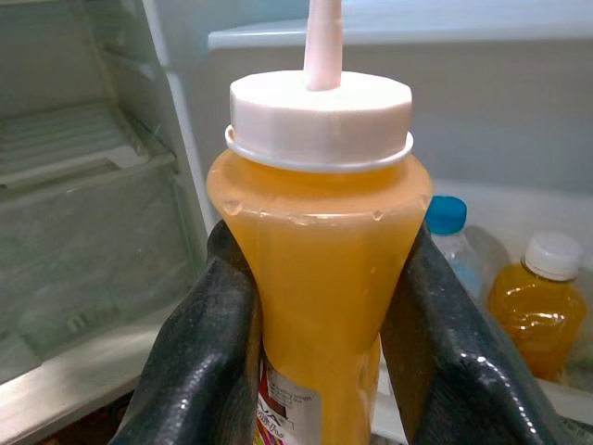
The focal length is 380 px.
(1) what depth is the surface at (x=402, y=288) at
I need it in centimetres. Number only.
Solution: 7.0
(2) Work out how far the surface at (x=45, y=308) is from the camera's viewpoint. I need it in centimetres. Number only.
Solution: 46.6
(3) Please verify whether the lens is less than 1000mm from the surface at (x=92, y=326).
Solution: yes
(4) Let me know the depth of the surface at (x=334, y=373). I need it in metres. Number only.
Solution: 0.075
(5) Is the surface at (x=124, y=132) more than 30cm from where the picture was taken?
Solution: yes
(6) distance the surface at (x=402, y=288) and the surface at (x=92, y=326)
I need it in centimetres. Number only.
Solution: 54.6
